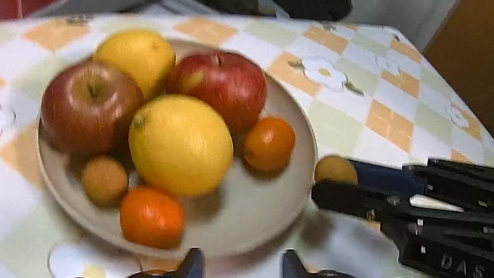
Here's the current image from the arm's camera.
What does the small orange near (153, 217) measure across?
3.6 cm
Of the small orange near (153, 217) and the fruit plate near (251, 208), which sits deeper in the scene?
The fruit plate
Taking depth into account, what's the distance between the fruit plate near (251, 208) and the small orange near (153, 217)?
7.4 cm
